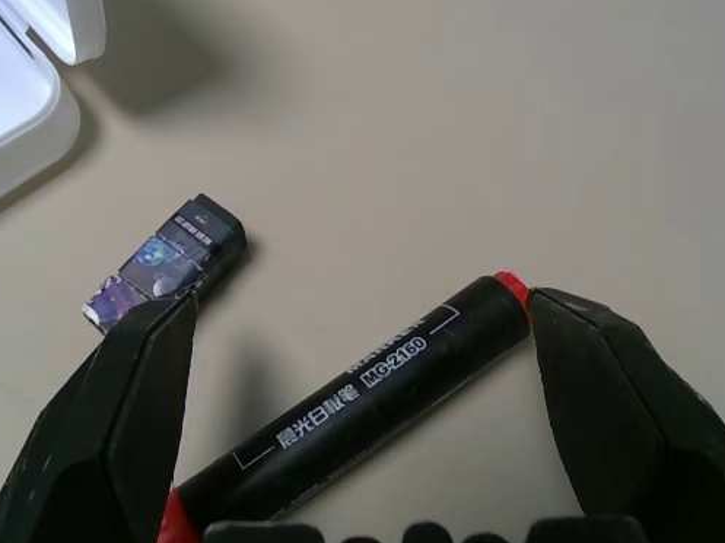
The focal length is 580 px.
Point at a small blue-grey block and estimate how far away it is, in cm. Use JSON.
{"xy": [162, 264], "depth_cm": 14.2}
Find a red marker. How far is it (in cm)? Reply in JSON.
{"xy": [358, 396], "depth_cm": 12.8}
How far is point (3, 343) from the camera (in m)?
0.145
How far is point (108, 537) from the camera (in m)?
0.083
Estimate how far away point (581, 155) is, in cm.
16.4
